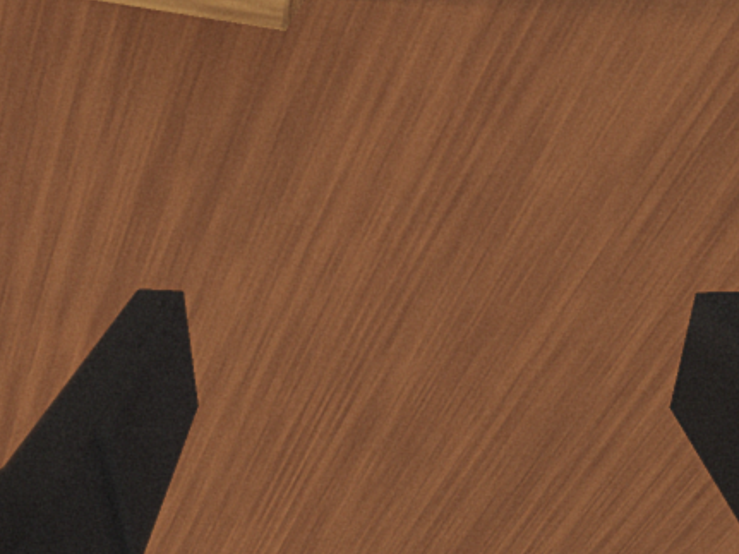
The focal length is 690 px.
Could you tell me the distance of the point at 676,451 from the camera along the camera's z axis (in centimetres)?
26.6

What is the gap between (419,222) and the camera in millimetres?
218

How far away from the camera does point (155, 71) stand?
19.4 cm

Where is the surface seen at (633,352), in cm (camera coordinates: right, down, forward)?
(9.3, 2.6, 24.3)

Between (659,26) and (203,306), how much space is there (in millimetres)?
165

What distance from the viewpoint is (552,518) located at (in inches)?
11.08

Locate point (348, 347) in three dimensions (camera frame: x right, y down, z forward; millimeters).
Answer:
(-7, 24, 241)

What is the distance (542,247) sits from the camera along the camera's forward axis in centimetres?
22.3

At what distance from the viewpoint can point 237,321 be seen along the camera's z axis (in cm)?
23.5

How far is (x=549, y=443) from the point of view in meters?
0.26

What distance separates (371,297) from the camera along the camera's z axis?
0.23 metres

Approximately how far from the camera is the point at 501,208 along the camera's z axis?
21.6cm

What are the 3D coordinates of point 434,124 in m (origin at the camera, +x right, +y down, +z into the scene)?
(0.020, -0.046, 0.203)
